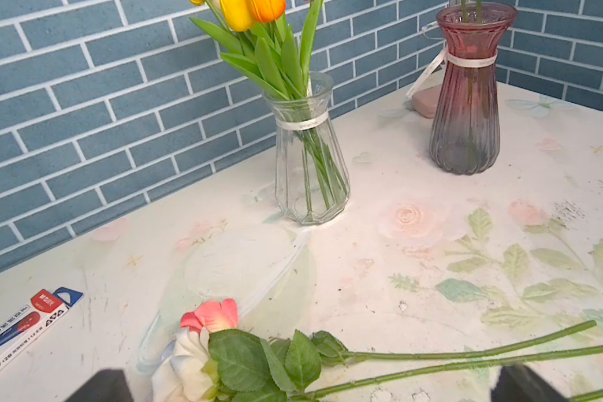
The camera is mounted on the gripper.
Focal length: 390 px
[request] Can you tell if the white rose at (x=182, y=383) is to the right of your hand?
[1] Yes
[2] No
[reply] [2] No
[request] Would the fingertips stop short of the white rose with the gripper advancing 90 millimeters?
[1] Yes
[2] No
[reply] [1] Yes
